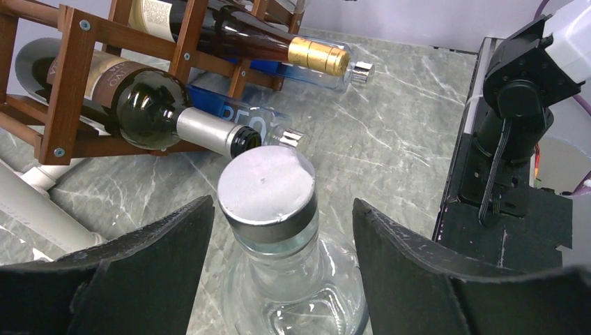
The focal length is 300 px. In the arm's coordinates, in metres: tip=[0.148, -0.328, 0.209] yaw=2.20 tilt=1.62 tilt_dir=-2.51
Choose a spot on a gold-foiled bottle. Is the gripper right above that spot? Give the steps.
Gold-foiled bottle: pixel (279, 45)
Going straight down, the gripper lands at: (306, 318)
Gap right in the picture ≈ -0.017 m
Gap up in the picture ≈ 0.241 m
Picture right, in the arm's axes = (cos(yaw), sin(yaw)) = (cos(2.20), sin(2.20)) = (-0.589, 0.808)
Picture up, in the arm's axes = (-sin(yaw), cos(yaw)) = (-0.808, -0.589)
Move = gap right × picture right + gap up × picture up = -0.017 × (-0.589, 0.808) + 0.241 × (-0.808, -0.589) = (-0.185, -0.156) m
New position = tip + move = (0.148, -0.328) + (-0.185, -0.156) = (-0.037, -0.484) m
Distance to move = √((-0.185)² + (-0.156)²) = 0.242 m
Lined up (within 0.02 m)? 0.242 ≥ 0.02, so no
